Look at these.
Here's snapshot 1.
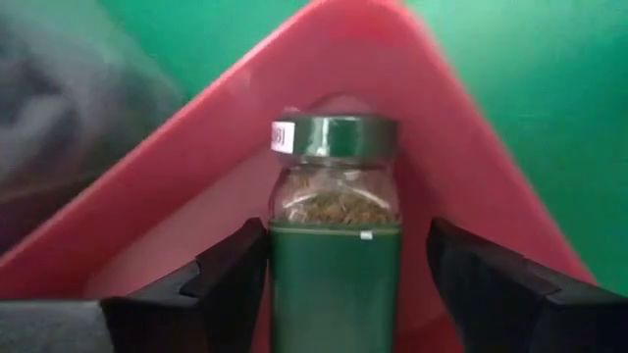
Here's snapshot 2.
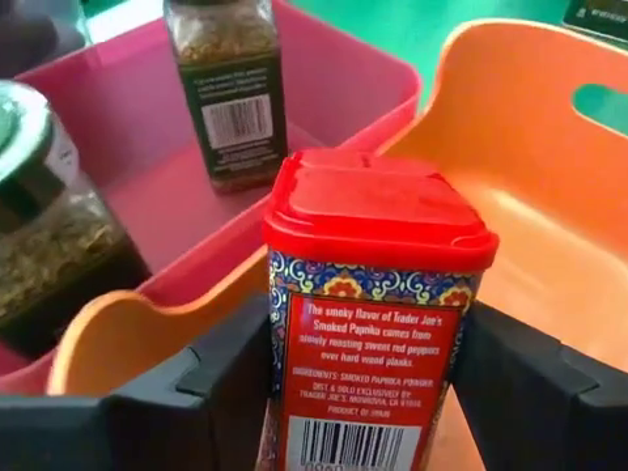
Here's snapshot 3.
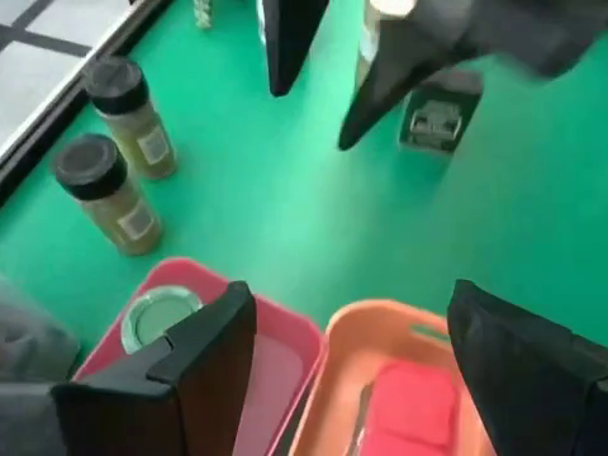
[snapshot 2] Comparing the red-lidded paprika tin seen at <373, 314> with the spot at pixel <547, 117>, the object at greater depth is the spot at pixel <547, 117>.
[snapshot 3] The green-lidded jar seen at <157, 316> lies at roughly nine inches from the camera.
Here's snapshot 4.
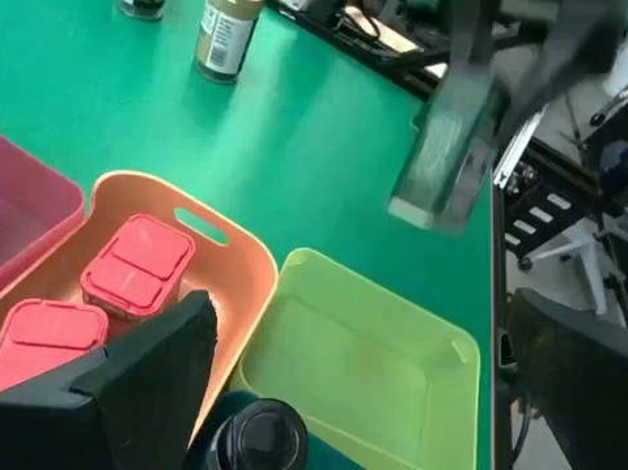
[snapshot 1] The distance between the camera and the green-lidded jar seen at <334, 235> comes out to three inches.
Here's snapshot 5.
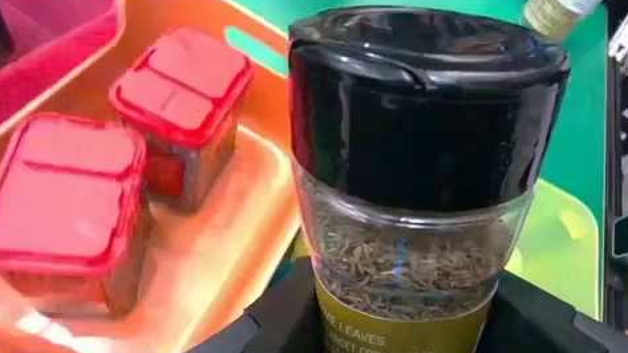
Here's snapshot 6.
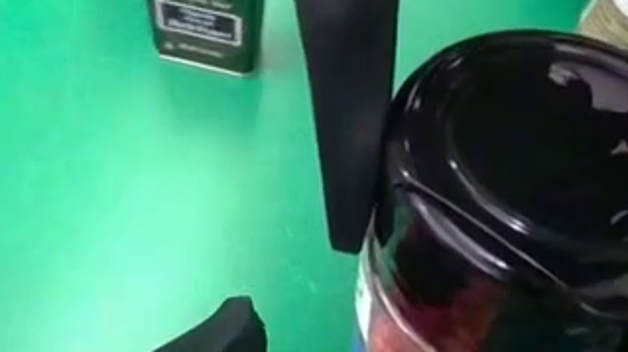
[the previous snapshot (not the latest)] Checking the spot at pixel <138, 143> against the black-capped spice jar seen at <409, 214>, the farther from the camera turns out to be the spot at pixel <138, 143>.
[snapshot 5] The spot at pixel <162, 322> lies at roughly nine inches from the camera.
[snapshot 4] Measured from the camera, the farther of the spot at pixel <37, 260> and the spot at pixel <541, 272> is the spot at pixel <541, 272>.
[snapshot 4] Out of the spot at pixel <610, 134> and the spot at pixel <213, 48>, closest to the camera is the spot at pixel <213, 48>.
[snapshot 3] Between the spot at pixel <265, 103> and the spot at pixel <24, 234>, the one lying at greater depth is the spot at pixel <265, 103>.
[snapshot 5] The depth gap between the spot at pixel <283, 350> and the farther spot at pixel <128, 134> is five inches.
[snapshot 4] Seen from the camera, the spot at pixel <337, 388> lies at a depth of fourteen inches.
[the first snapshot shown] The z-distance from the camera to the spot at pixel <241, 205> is five inches.
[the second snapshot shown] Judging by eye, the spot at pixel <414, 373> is three inches from the camera.
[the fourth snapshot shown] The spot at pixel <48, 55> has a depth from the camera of seventeen inches.
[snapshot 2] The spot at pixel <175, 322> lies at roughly four inches from the camera.
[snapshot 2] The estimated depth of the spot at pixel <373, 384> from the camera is three inches.
